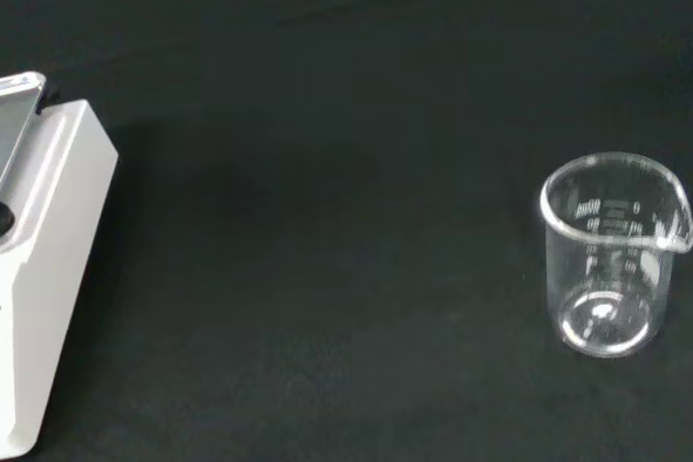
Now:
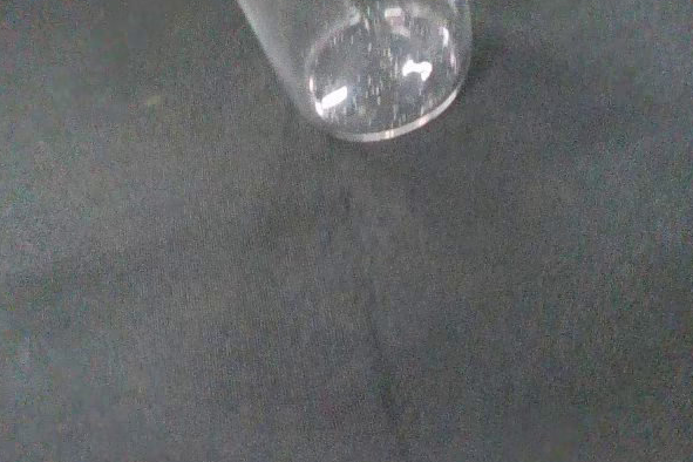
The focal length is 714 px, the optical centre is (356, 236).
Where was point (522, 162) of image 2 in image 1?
out of view
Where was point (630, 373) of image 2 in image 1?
out of view
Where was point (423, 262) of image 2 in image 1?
[650, 431]
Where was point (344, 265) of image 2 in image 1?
[601, 428]
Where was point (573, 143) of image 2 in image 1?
out of view
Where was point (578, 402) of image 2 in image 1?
out of view
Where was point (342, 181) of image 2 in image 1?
[591, 379]
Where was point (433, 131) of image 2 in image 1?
[642, 356]
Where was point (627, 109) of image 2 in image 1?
out of view
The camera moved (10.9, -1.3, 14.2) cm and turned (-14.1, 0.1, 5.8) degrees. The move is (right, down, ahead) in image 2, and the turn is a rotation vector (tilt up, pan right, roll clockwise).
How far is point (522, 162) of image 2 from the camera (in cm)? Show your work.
Same point in image 1: out of view, so can't triangulate
Depth ~ 17.1 cm
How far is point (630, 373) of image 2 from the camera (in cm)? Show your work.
Same point in image 1: out of view, so can't triangulate
Depth ~ 14.0 cm
